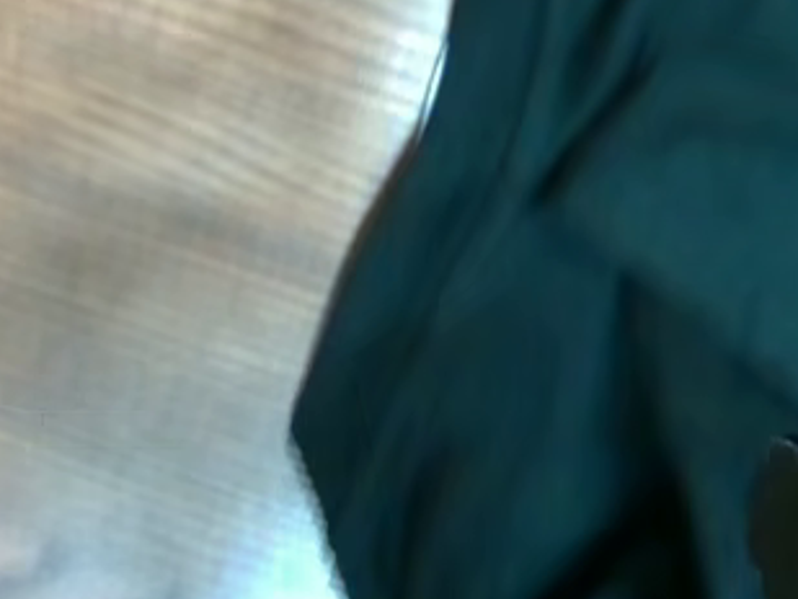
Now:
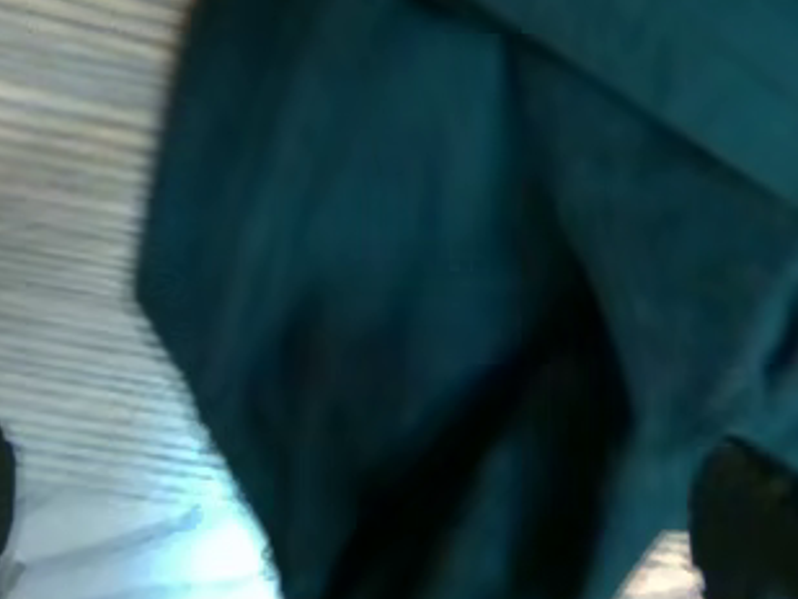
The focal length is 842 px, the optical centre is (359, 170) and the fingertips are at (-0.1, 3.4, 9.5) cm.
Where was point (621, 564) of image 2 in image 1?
out of view
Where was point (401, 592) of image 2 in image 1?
out of view
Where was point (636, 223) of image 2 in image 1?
[720, 441]
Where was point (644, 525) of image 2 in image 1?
out of view
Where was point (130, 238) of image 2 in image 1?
[294, 395]
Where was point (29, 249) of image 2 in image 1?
[211, 396]
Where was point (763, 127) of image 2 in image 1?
out of view
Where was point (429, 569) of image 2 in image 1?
out of view
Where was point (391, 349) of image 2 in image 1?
[500, 507]
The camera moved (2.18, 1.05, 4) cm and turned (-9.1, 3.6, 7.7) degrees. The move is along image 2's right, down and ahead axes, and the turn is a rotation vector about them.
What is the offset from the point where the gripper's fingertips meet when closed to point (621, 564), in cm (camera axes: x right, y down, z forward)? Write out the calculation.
Match in image 1: out of view, so can't triangulate
Estimated depth ≈ 17.6 cm
Right of the camera = (x − centre x) × depth / focal length = (621 − 359) × 17.6 / 842 = 5.5 cm
Down from the camera = (y − centre y) × depth / focal length = (564 − 170) × 17.6 / 842 = 8.2 cm
From the fingertips = (right, down, depth) − fingertips = (5.5, 8.2, 17.6) − (-0.1, 3.4, 9.5) = (5.6, 4.8, 8.1) cm
Between the fingers? no
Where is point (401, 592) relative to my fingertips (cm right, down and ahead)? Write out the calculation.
Match in image 1: out of view, so can't triangulate
Estimated depth ≈ 17.3 cm
Right of the camera = (x − centre x) × depth / focal length = (401 − 359) × 17.3 / 842 = 0.9 cm
Down from the camera = (y − centre y) × depth / focal length = (592 − 170) × 17.3 / 842 = 8.7 cm
From the fingertips = (right, down, depth) − fingertips = (0.9, 8.7, 17.3) − (-0.1, 3.4, 9.5) = (1.0, 5.3, 7.8) cm
Between the fingers? no
